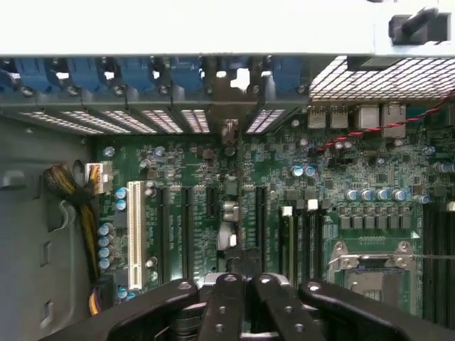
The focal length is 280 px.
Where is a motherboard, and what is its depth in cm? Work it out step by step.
Position in the image: (310, 204)
Edge pixels: (100, 198), (431, 213)
Size in the image = √((431 − 100)² + (213 − 198)²) = 331 px
Physical size ≈ 28.0 cm
Depth = focal length × physical size / size in the image = 280 × 28.0 / 331 = 23.7 cm
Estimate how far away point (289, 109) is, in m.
0.139
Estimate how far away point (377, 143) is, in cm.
23.6
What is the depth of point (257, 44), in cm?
8.4
